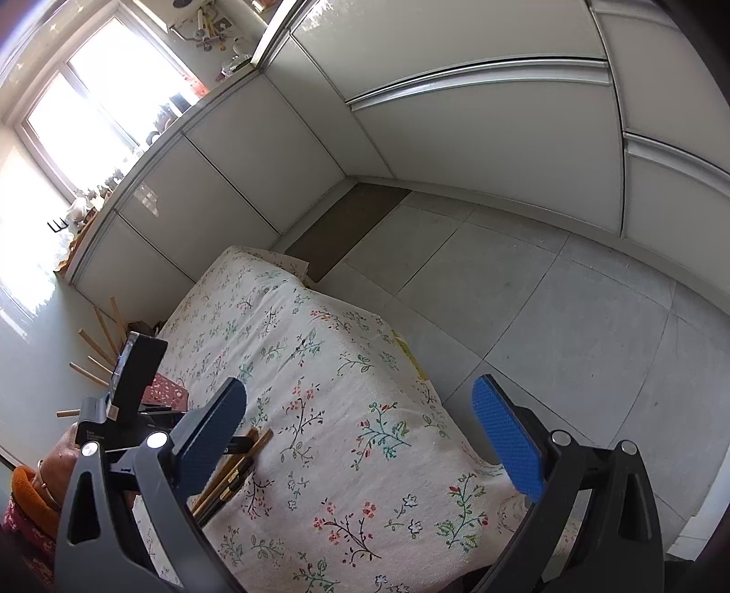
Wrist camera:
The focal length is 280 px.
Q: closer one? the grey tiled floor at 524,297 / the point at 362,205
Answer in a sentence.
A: The grey tiled floor at 524,297 is closer.
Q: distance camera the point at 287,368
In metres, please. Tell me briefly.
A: 0.278m, roughly.
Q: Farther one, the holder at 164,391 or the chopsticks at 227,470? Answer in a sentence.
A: The holder lies farther out.
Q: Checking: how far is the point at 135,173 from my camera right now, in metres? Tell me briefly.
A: Maybe 0.722m.
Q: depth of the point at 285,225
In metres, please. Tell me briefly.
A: Approximately 1.146m.
